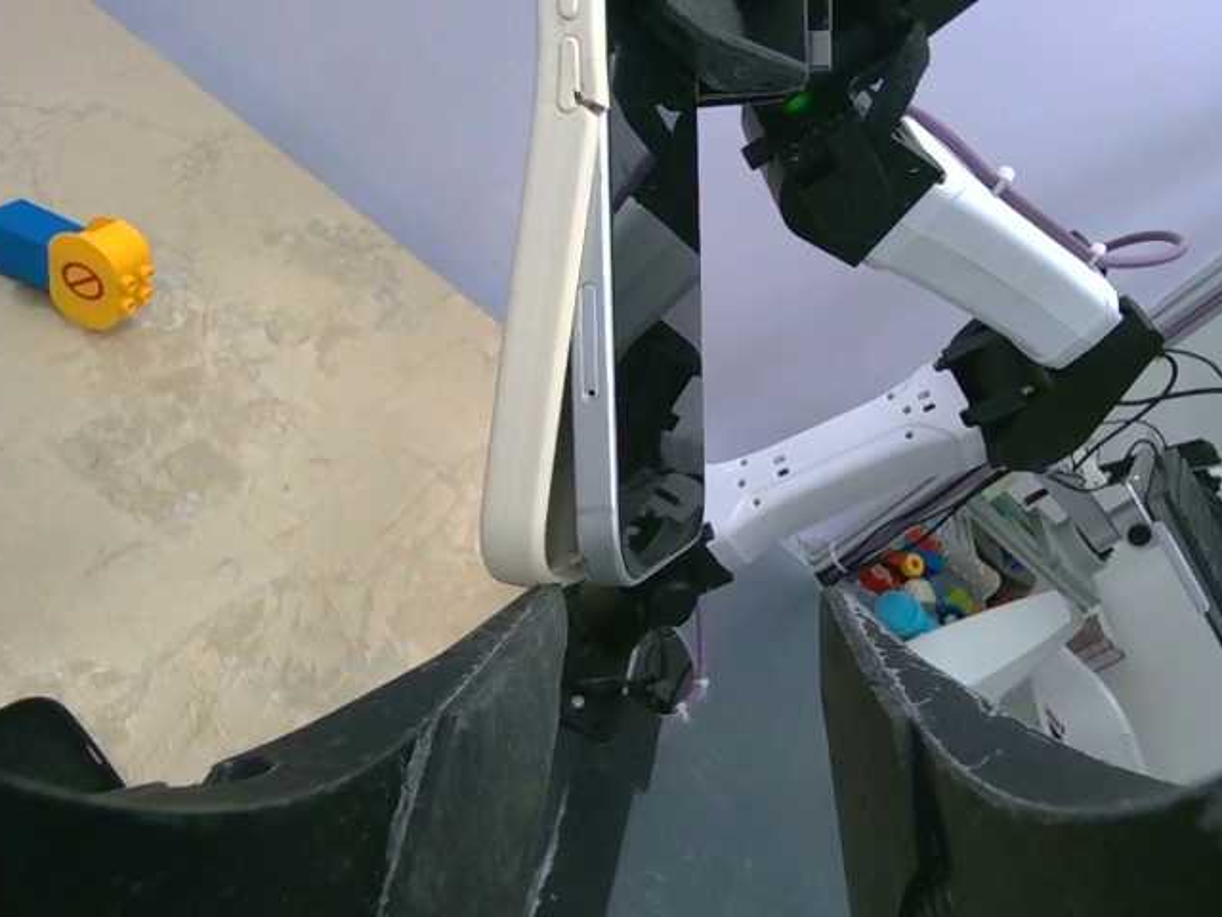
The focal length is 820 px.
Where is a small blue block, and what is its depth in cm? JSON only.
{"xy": [16, 228], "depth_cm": 46.8}
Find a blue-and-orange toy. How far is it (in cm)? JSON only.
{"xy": [83, 262], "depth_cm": 47.2}
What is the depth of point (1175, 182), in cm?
69.7
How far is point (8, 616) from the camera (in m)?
0.39
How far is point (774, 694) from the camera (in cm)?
75.2
